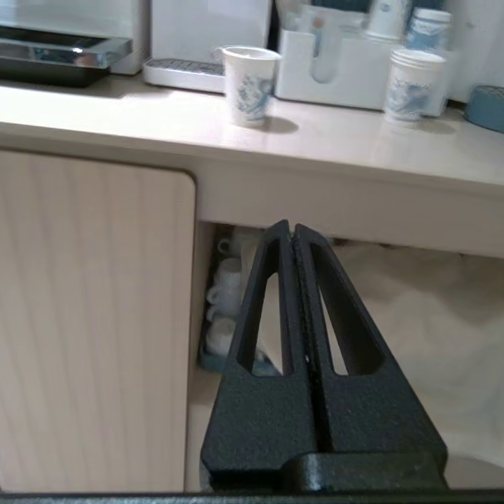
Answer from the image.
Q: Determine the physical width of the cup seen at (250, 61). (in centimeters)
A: My estimate is 6.2 centimeters.
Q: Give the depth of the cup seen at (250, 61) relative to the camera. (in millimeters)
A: I'd estimate 562 millimeters.
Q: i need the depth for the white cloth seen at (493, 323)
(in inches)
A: 31.9 inches from the camera.
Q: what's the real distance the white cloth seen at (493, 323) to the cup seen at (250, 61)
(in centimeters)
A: Roughly 61.3 centimeters in a straight line.
